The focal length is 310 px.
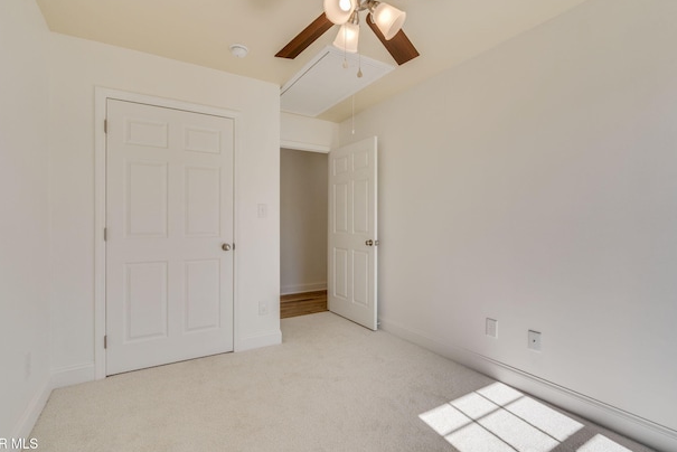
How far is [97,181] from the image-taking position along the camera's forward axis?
2240mm

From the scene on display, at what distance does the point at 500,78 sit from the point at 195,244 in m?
2.68

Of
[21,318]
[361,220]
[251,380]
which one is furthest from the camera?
[361,220]

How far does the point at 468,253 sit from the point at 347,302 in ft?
5.40

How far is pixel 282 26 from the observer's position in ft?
6.70

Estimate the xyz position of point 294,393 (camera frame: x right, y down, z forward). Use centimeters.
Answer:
(-29, 111, 206)

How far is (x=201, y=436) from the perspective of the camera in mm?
1639

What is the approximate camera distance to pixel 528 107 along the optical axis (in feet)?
6.93

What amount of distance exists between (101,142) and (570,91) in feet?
10.3

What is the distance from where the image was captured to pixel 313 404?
1938mm

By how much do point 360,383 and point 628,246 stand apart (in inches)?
70.6

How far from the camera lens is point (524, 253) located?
213 cm

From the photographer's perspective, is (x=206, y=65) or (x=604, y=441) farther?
(x=206, y=65)

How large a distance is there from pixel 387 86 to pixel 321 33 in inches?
56.7

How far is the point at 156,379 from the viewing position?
2.23 meters

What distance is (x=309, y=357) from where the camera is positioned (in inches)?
103

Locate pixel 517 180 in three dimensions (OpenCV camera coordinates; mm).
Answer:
(1243, -314, 2173)

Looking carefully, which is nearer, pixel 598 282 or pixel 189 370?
pixel 598 282

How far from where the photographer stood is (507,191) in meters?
2.23

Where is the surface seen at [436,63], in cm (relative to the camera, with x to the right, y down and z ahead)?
(79, -131, 252)

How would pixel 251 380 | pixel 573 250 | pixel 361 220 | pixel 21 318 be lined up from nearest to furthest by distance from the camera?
pixel 21 318 < pixel 573 250 < pixel 251 380 < pixel 361 220

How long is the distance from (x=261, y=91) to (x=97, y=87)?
4.02 feet

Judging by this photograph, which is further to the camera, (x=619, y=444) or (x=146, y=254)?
(x=146, y=254)
